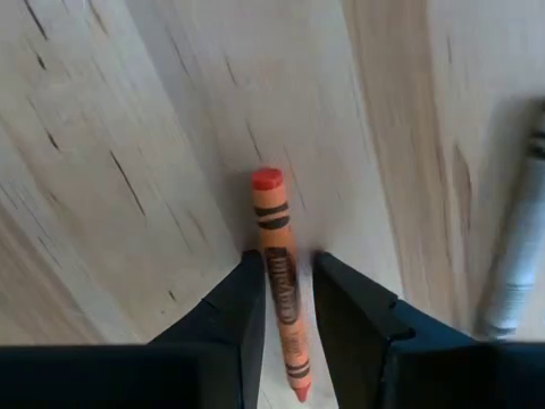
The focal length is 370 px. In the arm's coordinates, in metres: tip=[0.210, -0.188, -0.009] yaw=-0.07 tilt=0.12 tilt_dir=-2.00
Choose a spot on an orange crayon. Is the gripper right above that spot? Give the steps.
Orange crayon: at (274, 216)
Going straight down, the gripper lands at: (294, 267)
Offset right in the picture: about -0.006 m
Offset up in the picture: about 0.021 m
Picture right, in the arm's axes = (cos(yaw), sin(yaw)) = (cos(-0.07), sin(-0.07)) = (0.998, -0.070)
Picture up, in the arm's axes = (-sin(yaw), cos(yaw)) = (0.070, 0.998)
Move = offset right * picture right + offset up * picture up = -0.006 * (0.998, -0.070) + 0.021 * (0.070, 0.998) = (-0.005, 0.021) m
Target = tip + move = (0.210, -0.188) + (-0.005, 0.021) = (0.205, -0.167) m
Length of the move = sqrt((-0.005)^2 + 0.021^2) = 0.022 m
Lined up (within 0.02 m)? 0.022 >= 0.02, so no
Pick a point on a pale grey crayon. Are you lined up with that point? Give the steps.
Pale grey crayon: at (527, 216)
Going straight down, the gripper lands at: (294, 267)
Offset right in the picture: about 0.063 m
Offset up in the picture: about 0.018 m
Picture right, in the arm's axes = (cos(yaw), sin(yaw)) = (cos(-0.07), sin(-0.07)) = (0.998, -0.070)
Picture up, in the arm's axes = (-sin(yaw), cos(yaw)) = (0.070, 0.998)
Move = offset right * picture right + offset up * picture up = 0.063 * (0.998, -0.070) + 0.018 * (0.070, 0.998) = (0.064, 0.014) m
Target = tip + move = (0.210, -0.188) + (0.064, 0.014) = (0.274, -0.174) m
Length of the move = sqrt(0.064^2 + 0.014^2) = 0.066 m
Lined up (within 0.02 m)? 0.066 >= 0.02, so no
